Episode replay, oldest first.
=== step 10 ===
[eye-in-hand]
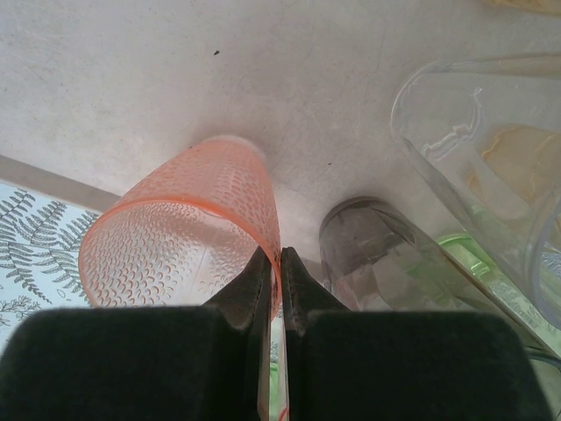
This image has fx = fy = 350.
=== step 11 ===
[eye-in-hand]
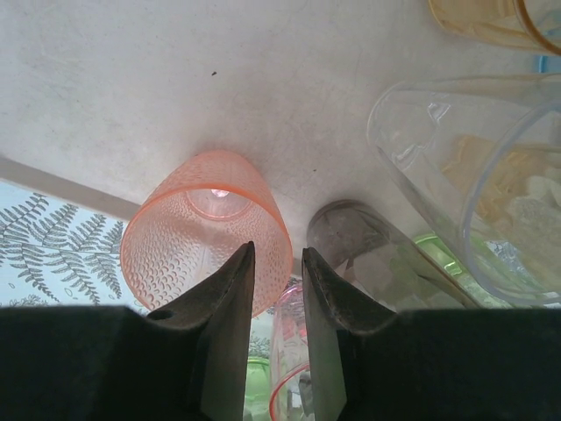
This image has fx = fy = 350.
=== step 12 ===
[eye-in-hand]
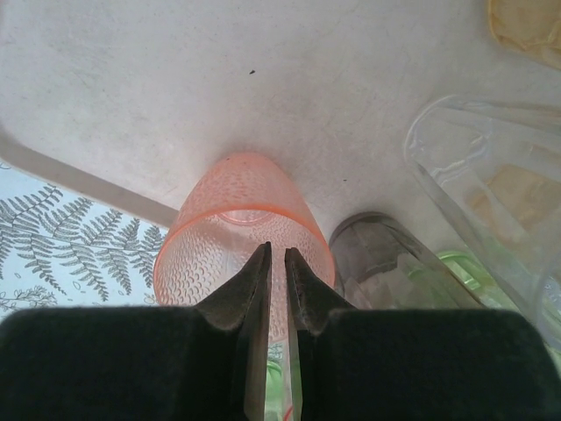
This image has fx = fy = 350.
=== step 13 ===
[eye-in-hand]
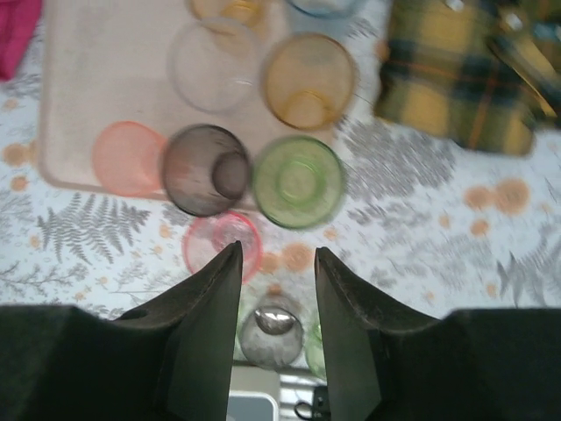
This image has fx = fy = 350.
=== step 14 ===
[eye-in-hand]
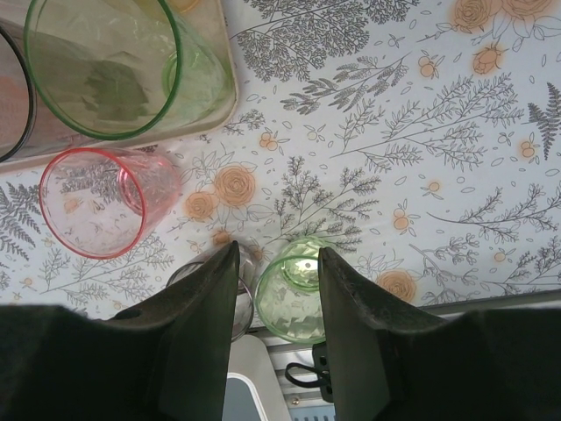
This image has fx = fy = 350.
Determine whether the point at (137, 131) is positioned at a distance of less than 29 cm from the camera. Yes
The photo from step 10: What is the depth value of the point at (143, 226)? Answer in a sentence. That's 15.2 cm.
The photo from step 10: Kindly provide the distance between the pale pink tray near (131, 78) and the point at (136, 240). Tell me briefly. Approximately 9.5 cm.
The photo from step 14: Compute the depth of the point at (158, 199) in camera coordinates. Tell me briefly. 27.0 cm.
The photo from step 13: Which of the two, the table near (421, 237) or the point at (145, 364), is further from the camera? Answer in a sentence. I'd go with the table near (421, 237).
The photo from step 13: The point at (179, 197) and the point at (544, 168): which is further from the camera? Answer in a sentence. The point at (544, 168) is the farther one.
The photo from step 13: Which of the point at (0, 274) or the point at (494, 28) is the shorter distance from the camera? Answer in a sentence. That's the point at (494, 28).
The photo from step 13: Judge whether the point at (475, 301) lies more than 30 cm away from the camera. Yes
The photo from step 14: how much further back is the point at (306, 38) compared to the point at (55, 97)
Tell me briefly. 10.6 cm.
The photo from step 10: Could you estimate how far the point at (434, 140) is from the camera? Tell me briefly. Approximately 21.8 cm.
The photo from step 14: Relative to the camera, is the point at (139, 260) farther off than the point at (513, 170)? Yes
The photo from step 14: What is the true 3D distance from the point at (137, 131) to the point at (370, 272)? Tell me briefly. roughly 24.1 cm
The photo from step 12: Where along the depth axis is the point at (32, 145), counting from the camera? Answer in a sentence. Its depth is about 20.6 cm.
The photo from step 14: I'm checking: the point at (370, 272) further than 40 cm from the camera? No
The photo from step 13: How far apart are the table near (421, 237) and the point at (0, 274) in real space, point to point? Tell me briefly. Estimated: 57.3 cm.
